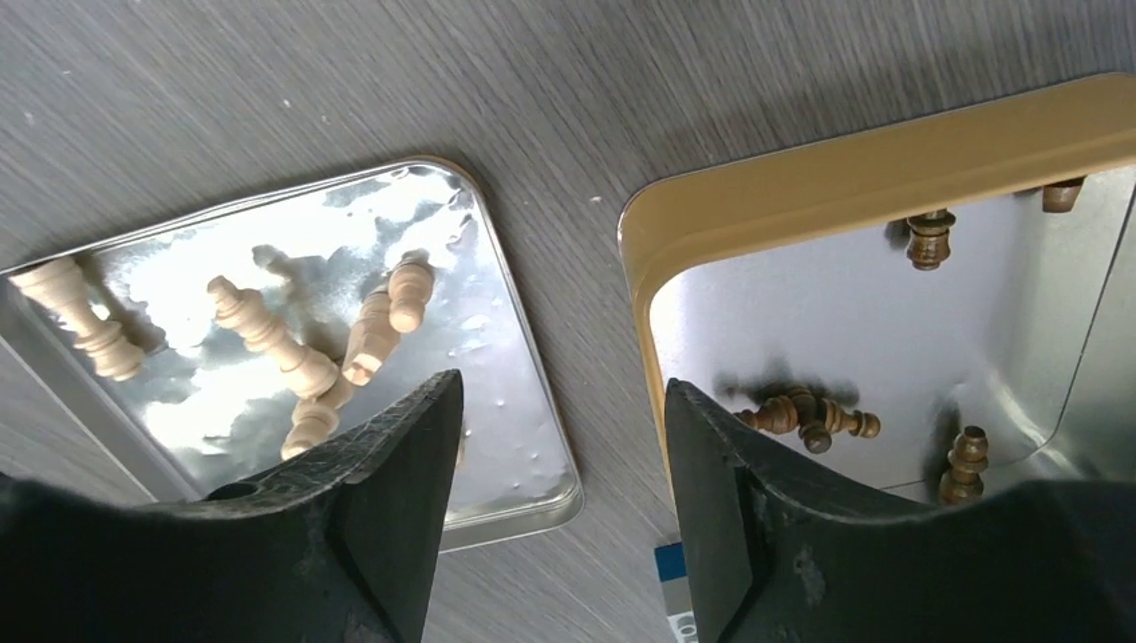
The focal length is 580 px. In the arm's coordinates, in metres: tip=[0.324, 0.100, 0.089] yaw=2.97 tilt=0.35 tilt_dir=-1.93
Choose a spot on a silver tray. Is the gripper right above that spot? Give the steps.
Silver tray: pixel (310, 241)
Spot straight below the gripper: (548, 262)
Gap right in the picture ≈ -0.085 m
Gap up in the picture ≈ 0.011 m
Picture right, in the arm's axes = (cos(yaw), sin(yaw)) = (cos(2.97), sin(2.97)) = (-0.985, 0.171)
Picture up, in the arm's axes = (-sin(yaw), cos(yaw)) = (-0.171, -0.985)
Move = gap right · picture right + gap up · picture up = -0.085 · (-0.985, 0.171) + 0.011 · (-0.171, -0.985) = (0.082, -0.025) m
Target = tip + move = (0.324, 0.100) + (0.082, -0.025) = (0.406, 0.075) m
Length of the move = √(0.082² + (-0.025)²) = 0.086 m
Lined up (within 0.02 m)? 0.086 ≥ 0.02, so no
